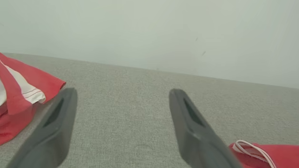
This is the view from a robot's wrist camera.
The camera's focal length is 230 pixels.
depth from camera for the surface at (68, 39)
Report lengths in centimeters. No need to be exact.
63 cm
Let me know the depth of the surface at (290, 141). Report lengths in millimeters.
343 mm
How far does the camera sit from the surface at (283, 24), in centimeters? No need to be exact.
68 cm
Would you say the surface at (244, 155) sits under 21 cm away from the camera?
no
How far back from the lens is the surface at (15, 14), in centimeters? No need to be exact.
58 cm
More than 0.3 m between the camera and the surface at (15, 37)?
yes
